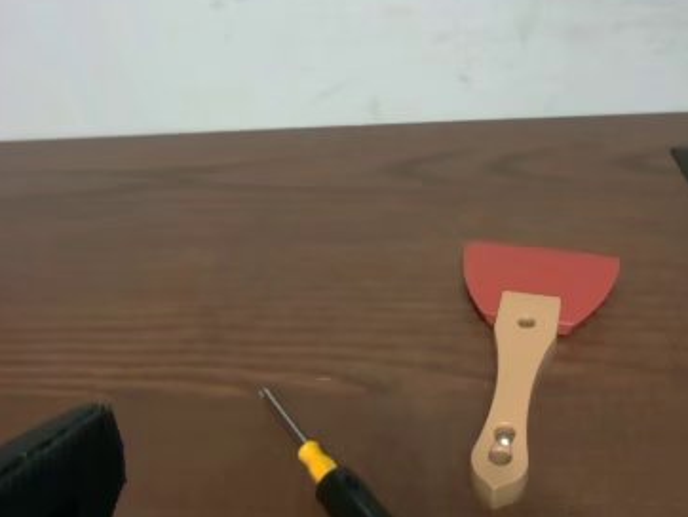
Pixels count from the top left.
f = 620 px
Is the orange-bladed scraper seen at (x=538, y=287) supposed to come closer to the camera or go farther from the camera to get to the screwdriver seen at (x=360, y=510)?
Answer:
closer
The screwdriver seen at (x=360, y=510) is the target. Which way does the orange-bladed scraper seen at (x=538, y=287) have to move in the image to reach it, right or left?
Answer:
left
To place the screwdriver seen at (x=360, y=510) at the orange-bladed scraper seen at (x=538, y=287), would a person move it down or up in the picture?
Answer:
up
